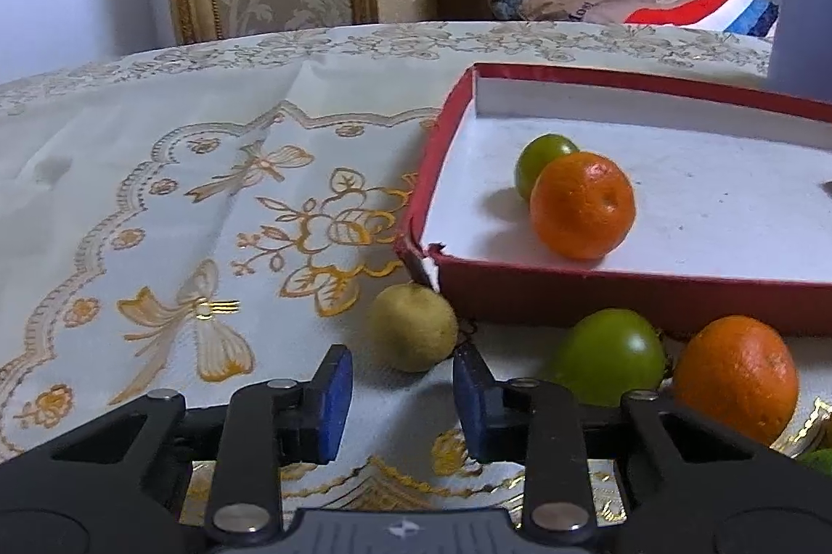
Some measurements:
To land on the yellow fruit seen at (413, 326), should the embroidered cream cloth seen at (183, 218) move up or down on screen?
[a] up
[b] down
b
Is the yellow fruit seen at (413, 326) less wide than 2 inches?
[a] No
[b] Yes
b
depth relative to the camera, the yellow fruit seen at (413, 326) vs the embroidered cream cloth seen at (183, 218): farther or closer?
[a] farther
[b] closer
b
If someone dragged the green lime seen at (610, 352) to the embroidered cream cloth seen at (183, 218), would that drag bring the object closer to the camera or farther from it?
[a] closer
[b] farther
b
